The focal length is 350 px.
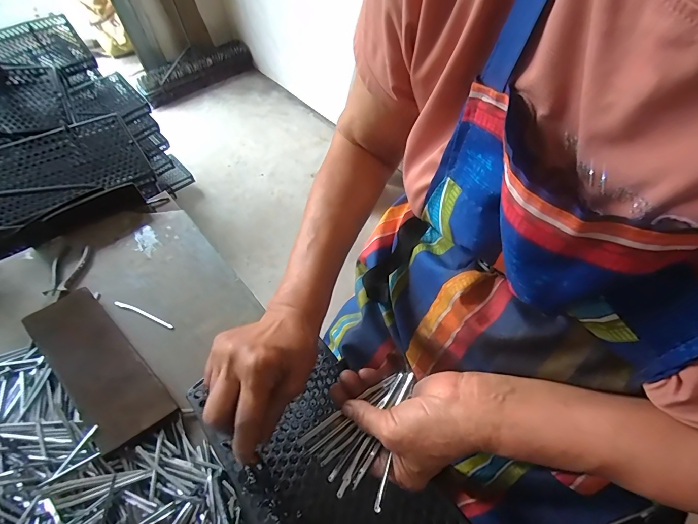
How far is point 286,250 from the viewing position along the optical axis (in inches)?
47.98

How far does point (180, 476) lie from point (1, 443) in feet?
0.699

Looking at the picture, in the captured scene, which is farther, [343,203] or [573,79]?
[343,203]

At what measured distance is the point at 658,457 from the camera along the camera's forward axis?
0.710 feet

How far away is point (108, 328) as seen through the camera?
497 millimetres

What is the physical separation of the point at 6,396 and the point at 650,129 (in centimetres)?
67.6

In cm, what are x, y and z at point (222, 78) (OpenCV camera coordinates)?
(-67.0, -97.4, 185.3)

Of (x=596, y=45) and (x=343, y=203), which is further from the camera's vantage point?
(x=343, y=203)

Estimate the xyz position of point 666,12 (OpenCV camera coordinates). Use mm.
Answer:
(117, -92, 128)

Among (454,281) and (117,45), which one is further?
(117,45)

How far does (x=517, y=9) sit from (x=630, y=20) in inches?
2.25

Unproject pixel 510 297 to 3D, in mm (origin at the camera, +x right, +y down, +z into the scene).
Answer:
(131, 29, 283)

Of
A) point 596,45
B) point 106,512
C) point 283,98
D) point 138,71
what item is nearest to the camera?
point 596,45

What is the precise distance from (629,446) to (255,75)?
2162 mm

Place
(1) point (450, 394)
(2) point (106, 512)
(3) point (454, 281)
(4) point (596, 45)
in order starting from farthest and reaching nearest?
(2) point (106, 512) > (3) point (454, 281) > (1) point (450, 394) > (4) point (596, 45)

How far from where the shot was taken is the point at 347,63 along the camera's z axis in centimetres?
176.2

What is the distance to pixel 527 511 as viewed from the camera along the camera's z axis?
386mm

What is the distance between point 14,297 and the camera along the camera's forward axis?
1.777 ft

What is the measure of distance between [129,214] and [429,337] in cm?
58.0

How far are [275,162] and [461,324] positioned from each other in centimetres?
133.9

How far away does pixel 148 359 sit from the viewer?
0.469 m

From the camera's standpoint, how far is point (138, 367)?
1.504ft

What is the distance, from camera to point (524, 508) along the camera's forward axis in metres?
0.390
